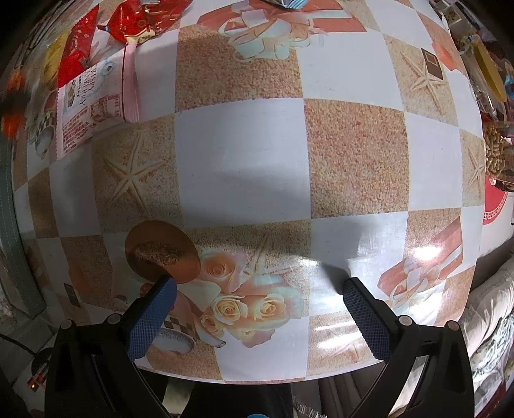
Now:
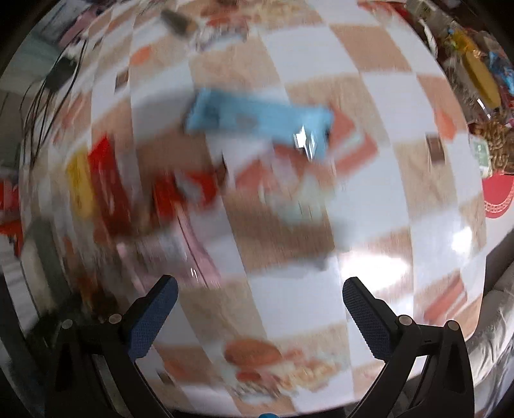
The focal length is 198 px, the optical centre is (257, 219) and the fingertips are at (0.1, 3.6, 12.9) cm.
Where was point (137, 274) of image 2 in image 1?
[63, 113]
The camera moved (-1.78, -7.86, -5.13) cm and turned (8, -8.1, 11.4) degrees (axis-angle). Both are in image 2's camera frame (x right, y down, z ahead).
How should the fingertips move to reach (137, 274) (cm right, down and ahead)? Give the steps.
Match in image 1: (63, 113)
Lens distortion: too large to triangulate
Estimated depth ≈ 13.6 cm
Right of the camera ≈ -9.7 cm
Down from the camera ≈ 4.4 cm
Offset = (right, down, depth) - fingertips = (-9.7, 4.4, 13.6) - (0.1, 3.6, 12.9) = (-9.8, 0.8, 0.7) cm
If I closed now, would that point be between the fingertips? no
